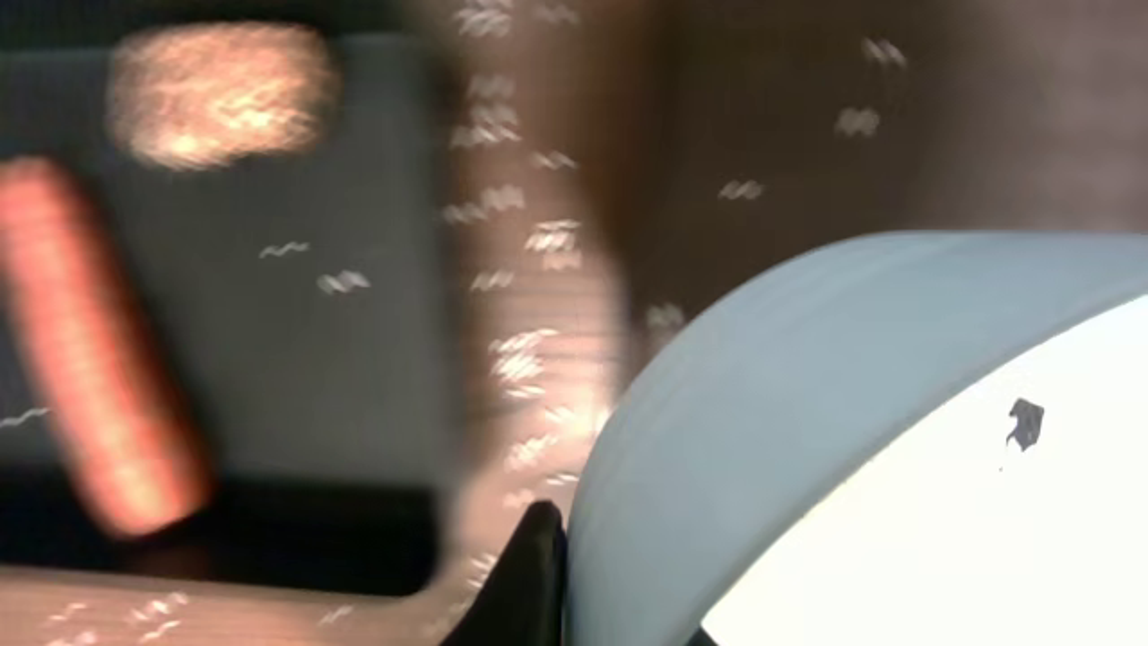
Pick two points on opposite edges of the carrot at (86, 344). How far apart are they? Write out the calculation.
Real size ≈ 13.4 cm
Edges: (11, 164), (163, 526)
Size in pixels = √((163 - 11)² + (526 - 164)²) = 393 px
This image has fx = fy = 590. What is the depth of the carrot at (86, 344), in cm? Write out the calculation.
Depth = focal length · real size / size in pixels = 590 · 13.4 / 393 = 20.1 cm
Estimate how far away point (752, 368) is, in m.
0.077
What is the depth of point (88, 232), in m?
0.203
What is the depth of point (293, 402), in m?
0.216
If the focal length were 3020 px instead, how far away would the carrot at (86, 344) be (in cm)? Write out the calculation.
Depth = focal length · real size / size in pixels = 3020 · 13.4 / 393 = 103.0 cm
